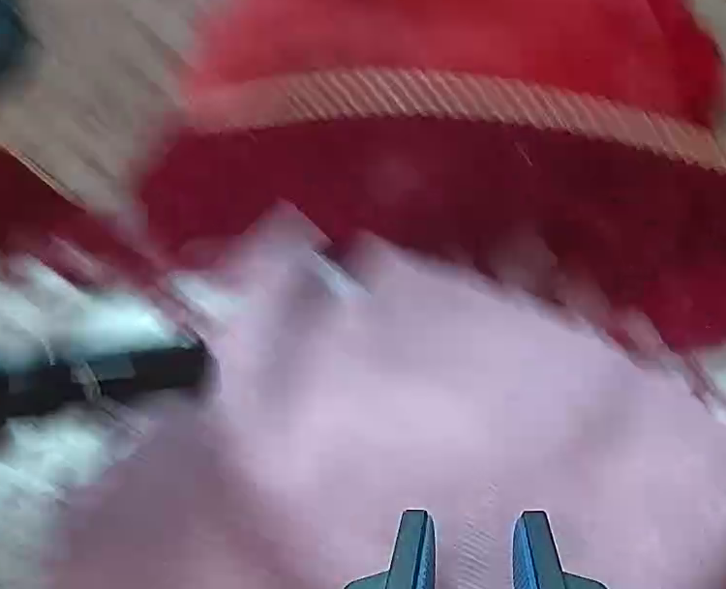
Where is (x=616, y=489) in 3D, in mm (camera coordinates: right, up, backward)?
(63, -49, -135)

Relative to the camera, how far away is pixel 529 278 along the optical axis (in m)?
0.24

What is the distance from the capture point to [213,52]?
405mm

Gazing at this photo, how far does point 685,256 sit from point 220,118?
26.6cm

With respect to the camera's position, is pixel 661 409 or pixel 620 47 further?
pixel 620 47

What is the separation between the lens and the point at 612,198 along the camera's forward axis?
241 mm

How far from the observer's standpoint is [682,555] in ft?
0.37

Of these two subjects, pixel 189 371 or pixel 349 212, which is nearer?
pixel 189 371

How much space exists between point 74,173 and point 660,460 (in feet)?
2.23

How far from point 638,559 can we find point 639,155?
0.19 metres

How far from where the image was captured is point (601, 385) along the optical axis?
166mm

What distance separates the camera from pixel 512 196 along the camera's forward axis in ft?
0.82

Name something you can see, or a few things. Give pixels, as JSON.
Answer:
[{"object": "pink garment", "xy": [410, 429]}]

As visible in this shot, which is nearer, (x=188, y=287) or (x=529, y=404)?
(x=529, y=404)

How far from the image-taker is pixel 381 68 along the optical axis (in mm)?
307

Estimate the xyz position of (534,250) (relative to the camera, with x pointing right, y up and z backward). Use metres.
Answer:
(0.071, 0.019, -0.243)

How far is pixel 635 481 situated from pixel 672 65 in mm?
243

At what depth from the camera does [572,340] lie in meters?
0.18
